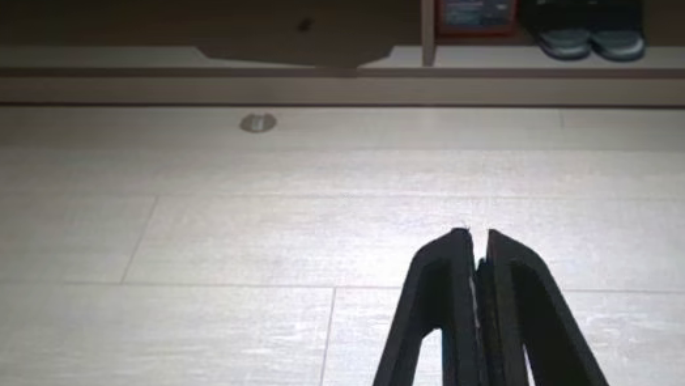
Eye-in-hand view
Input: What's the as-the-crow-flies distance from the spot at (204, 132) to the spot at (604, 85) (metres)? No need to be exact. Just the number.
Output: 0.7
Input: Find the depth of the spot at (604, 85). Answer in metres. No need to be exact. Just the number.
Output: 1.4
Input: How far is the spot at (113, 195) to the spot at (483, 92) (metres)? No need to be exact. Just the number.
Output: 0.6
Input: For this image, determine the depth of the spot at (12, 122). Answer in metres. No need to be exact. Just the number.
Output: 1.5
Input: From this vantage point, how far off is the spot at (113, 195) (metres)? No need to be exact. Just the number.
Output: 1.3
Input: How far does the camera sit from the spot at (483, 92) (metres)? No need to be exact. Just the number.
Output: 1.4
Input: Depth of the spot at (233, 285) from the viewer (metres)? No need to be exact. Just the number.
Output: 1.1
